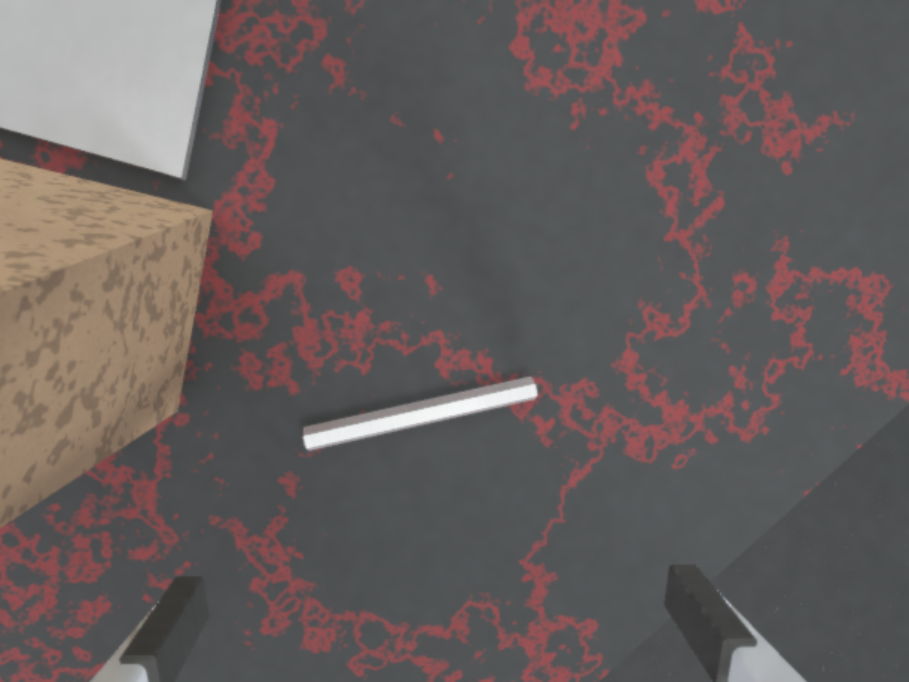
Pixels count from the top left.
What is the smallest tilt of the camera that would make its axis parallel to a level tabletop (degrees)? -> Approx. 79 degrees
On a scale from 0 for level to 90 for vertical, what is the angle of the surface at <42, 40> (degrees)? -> Approx. 0 degrees
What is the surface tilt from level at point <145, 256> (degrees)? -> Approx. 90 degrees
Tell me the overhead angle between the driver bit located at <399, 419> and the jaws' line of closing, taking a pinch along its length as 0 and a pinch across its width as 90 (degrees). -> Approx. 11 degrees
